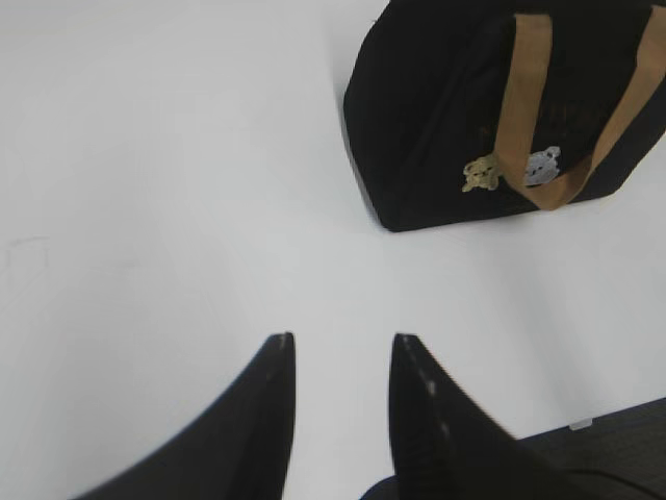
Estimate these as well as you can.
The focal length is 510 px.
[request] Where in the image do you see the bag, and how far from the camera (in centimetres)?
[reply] [437, 125], 31 cm
